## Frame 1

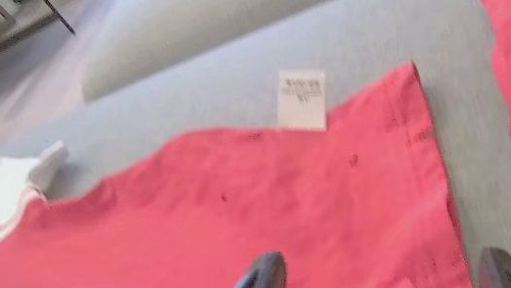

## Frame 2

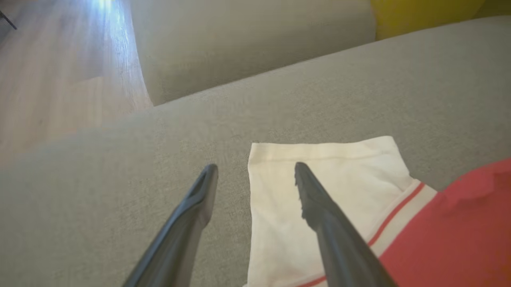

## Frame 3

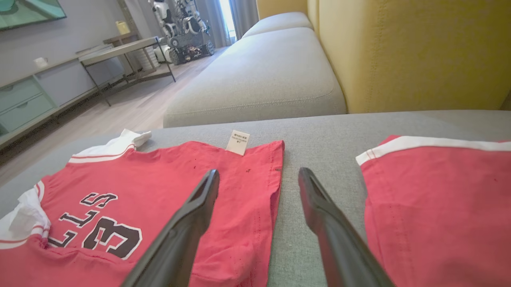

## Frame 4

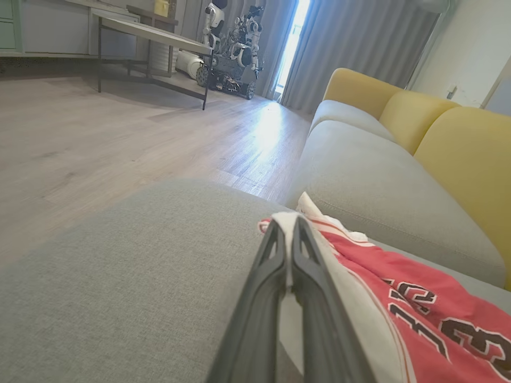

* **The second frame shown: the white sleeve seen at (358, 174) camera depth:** 170 millimetres
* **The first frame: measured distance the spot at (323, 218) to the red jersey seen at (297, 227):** 13 millimetres
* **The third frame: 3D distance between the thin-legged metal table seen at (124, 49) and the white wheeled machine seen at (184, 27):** 1513 millimetres
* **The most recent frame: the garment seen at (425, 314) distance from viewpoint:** 242 millimetres
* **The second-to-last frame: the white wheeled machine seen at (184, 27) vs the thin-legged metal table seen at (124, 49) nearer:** the thin-legged metal table
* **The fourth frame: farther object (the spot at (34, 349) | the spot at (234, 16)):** the spot at (234, 16)
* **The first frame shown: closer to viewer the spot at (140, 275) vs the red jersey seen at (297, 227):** the red jersey seen at (297, 227)
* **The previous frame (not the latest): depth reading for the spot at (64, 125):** 1832 millimetres
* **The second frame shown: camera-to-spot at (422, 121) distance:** 202 millimetres
